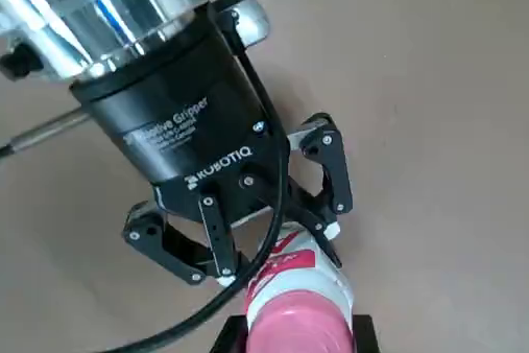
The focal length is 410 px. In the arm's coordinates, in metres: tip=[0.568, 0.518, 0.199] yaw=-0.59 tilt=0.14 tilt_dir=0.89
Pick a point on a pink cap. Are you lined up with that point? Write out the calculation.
Pink cap: pixel (296, 349)
Going straight down, the gripper lands at: (302, 331)
Error right in the image ≈ -0.001 m
Error up in the image ≈ 0.002 m
Image right, in the arm's axes = (cos(yaw), sin(yaw)) = (cos(-0.59), sin(-0.59)) = (0.831, -0.556)
Image up, in the arm's axes = (-sin(yaw), cos(yaw)) = (0.556, 0.831)
Move = error right × image right + error up × image up = -0.001 × (0.831, -0.556) + 0.002 × (0.556, 0.831) = (0.000, 0.002) m
Goal = tip + move = (0.568, 0.518) + (0.000, 0.002) = (0.568, 0.520) m
Length of the move = √(0.000² + 0.002²) = 0.002 m
Lined up (within 0.02 m)? 0.002 < 0.02, so yes
